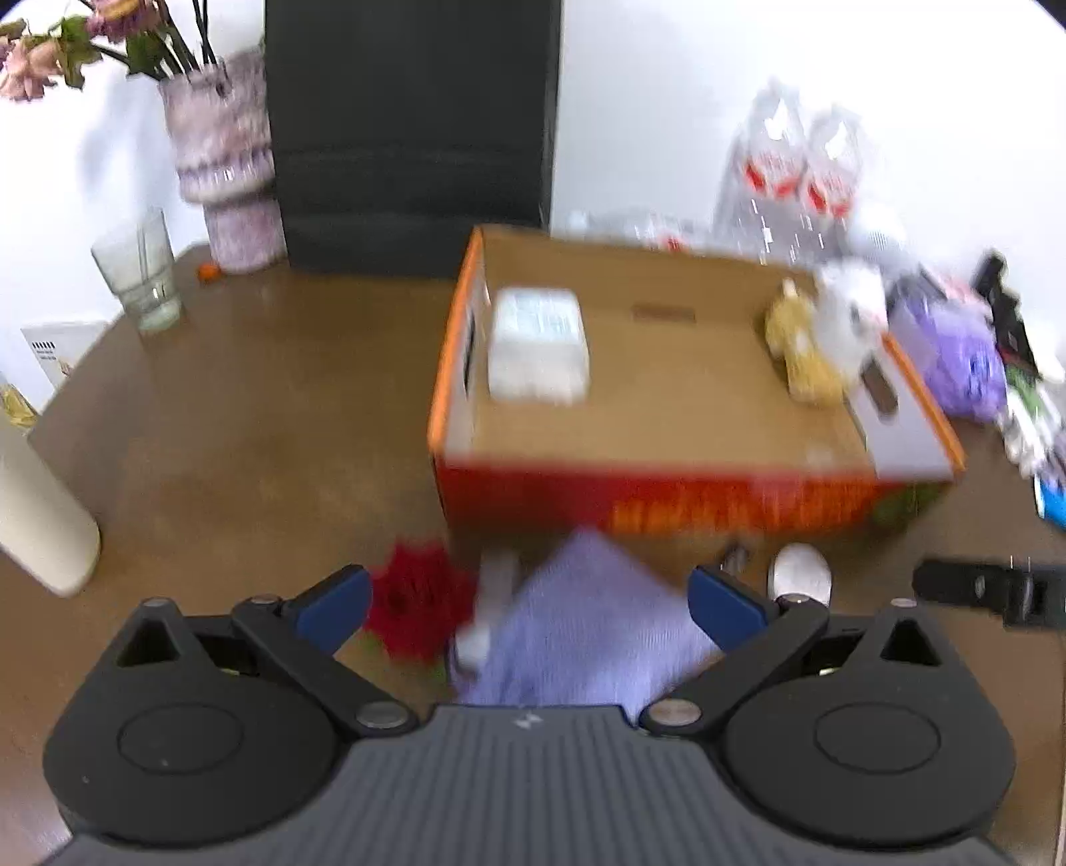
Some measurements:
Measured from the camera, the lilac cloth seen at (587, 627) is 19.1cm away.
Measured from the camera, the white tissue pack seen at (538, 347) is 30.9cm away.
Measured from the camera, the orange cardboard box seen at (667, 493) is 22.9cm away.
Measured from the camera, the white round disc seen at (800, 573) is 24.4cm away.
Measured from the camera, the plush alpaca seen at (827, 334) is 29.7cm away.
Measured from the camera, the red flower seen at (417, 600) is 20.6cm away.
